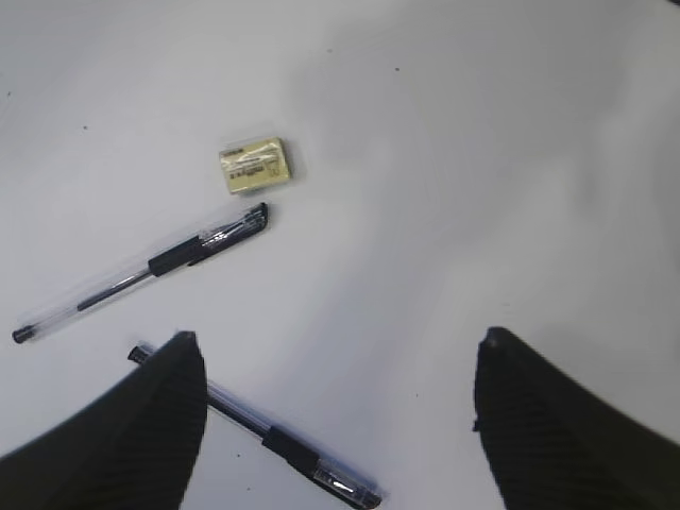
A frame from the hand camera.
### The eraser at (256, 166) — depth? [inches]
10.4 in

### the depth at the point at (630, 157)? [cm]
26.5 cm

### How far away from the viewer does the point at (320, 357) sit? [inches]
10.9 in

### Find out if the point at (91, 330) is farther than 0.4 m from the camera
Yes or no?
no

